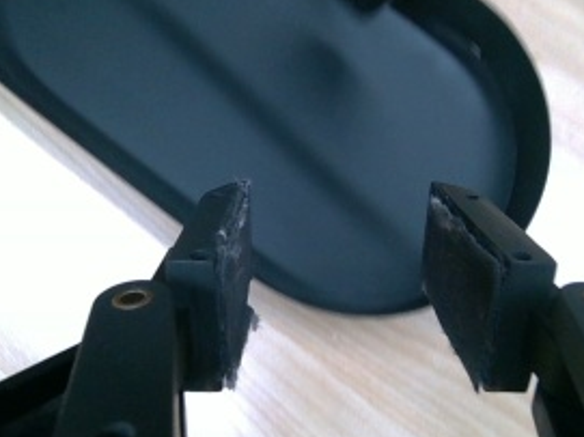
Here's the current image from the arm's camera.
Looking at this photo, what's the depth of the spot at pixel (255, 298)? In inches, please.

Around 8.4 inches.

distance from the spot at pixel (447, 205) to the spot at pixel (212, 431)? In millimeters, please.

They're about 162 millimeters apart.

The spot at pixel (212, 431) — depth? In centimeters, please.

Approximately 20.7 centimeters.

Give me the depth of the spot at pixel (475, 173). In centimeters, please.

Roughly 21.7 centimeters from the viewpoint.

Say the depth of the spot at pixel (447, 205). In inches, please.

About 3.7 inches from the camera.

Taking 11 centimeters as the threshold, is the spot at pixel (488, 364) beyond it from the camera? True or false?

False.

